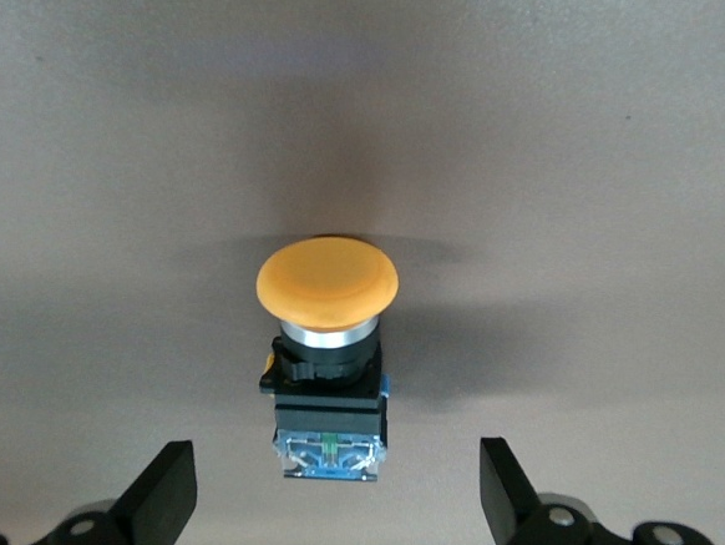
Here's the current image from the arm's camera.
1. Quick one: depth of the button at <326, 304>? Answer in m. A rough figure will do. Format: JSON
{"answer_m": 0.13}
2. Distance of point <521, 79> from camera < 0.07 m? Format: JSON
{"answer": false}
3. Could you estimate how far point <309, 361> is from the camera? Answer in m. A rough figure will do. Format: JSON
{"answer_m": 0.14}
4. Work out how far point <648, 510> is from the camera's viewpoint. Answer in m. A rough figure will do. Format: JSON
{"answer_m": 0.21}
